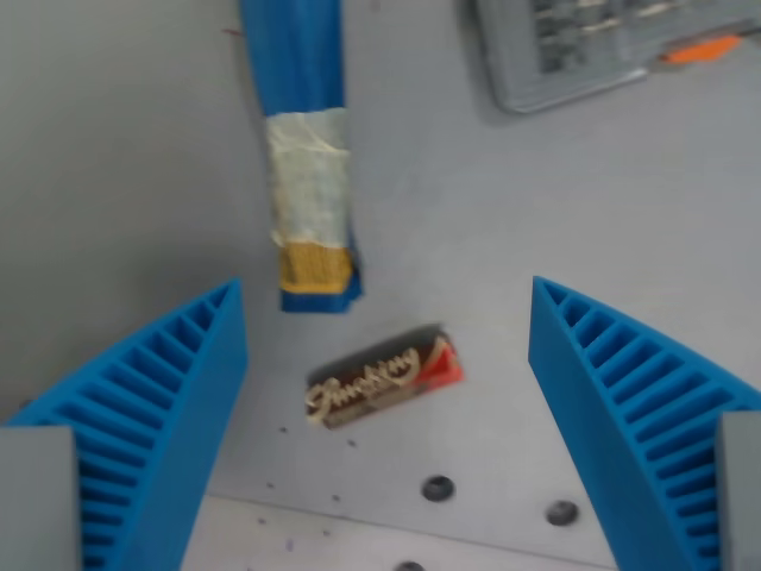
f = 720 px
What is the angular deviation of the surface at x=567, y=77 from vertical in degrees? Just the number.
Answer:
80
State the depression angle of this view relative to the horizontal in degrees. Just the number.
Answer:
66
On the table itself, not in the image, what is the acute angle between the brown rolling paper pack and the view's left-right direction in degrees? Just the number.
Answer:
23
